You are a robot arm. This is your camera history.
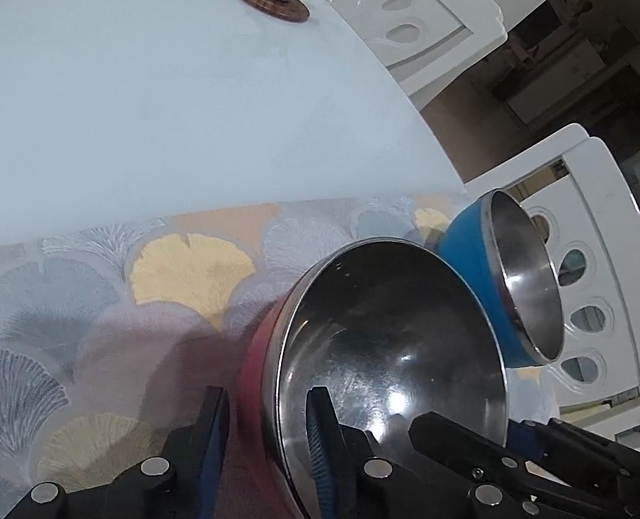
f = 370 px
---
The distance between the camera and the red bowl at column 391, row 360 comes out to 7 in.
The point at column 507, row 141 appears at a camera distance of 147 in.
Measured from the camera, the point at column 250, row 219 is 7 in away.
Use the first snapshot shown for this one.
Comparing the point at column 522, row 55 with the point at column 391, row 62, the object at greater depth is the point at column 522, row 55.
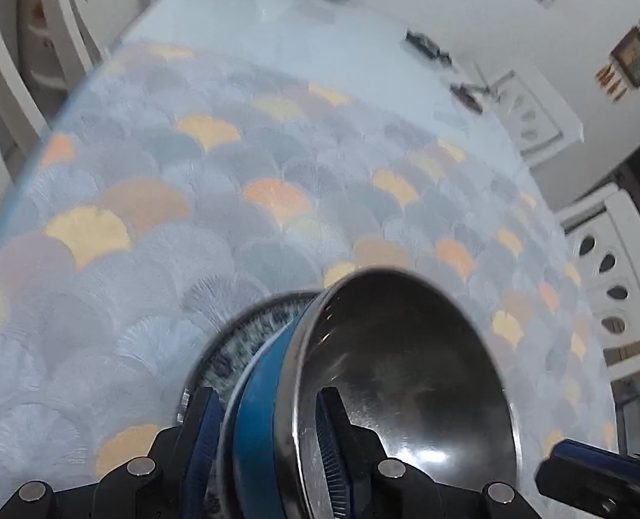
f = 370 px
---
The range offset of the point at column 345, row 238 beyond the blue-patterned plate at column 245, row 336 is 4 in.
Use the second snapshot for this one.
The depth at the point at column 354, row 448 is 3 in.
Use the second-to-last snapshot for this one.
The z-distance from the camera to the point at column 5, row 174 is 5 in.
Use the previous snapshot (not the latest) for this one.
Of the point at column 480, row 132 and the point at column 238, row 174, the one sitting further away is the point at column 480, row 132.
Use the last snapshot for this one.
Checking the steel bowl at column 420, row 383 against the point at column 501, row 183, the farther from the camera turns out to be the point at column 501, row 183.
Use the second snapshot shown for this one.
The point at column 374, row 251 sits 12 in from the camera.
